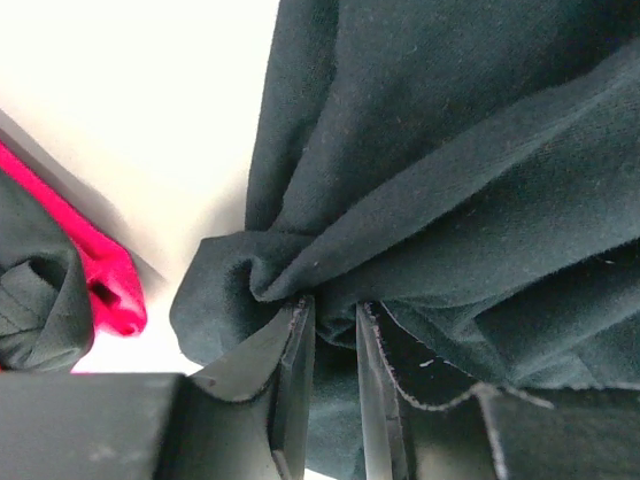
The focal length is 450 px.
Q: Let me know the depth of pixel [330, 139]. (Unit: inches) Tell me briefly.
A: 5.1 in or so.
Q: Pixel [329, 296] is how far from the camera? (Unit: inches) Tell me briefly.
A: It's 5.7 in away.
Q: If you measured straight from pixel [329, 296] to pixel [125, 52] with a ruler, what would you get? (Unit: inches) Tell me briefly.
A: About 3.9 in, straight-line.
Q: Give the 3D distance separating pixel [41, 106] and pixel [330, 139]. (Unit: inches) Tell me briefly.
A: Roughly 4.5 in.
